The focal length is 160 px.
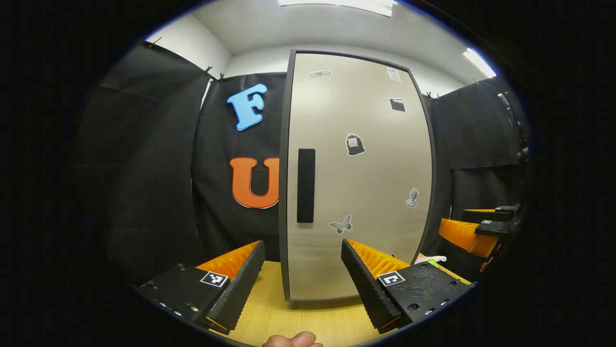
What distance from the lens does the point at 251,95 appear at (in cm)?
78.9

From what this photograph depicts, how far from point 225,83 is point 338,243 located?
118.2 cm

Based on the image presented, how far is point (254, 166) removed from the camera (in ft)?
2.533

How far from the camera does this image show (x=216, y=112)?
0.752 m

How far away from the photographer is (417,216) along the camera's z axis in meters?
0.297

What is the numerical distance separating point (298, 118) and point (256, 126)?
1.903ft

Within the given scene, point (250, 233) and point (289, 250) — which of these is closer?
point (289, 250)

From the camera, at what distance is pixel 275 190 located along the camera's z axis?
770 mm

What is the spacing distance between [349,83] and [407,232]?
0.437 meters

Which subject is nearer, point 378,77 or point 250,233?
point 378,77

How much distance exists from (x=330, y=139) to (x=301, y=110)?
0.092 metres

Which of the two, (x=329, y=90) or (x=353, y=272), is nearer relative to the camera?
(x=353, y=272)

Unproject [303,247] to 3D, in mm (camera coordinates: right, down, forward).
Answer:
(-6, 167, 283)

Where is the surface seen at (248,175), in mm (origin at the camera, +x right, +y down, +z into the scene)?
(-305, 2, 765)

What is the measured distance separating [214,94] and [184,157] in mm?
520

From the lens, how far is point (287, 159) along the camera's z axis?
288 mm

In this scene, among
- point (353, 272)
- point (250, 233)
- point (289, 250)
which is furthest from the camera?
point (250, 233)

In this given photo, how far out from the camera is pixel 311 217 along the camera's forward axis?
28.2cm

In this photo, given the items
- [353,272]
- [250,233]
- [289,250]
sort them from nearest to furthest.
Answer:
1. [353,272]
2. [289,250]
3. [250,233]

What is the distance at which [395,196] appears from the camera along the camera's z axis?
0.294 meters

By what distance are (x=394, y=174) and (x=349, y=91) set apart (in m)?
0.238

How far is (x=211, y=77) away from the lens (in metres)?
0.681

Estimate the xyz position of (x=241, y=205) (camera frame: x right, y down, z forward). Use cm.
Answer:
(-34.3, 18.0, 75.4)
